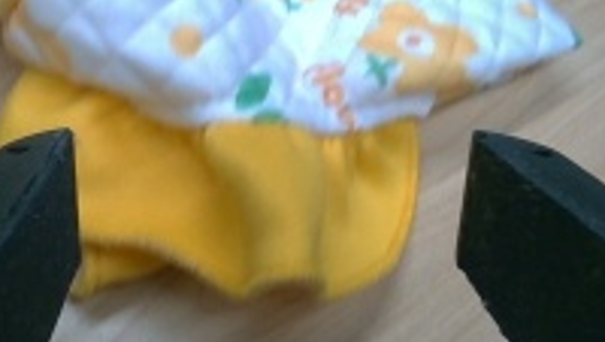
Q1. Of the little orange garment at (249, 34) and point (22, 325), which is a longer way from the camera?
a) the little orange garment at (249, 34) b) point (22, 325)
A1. a)

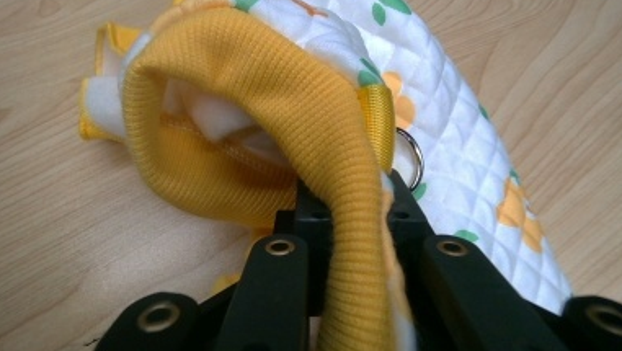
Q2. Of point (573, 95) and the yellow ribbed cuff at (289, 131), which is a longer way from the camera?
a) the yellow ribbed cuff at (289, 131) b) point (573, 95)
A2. b)

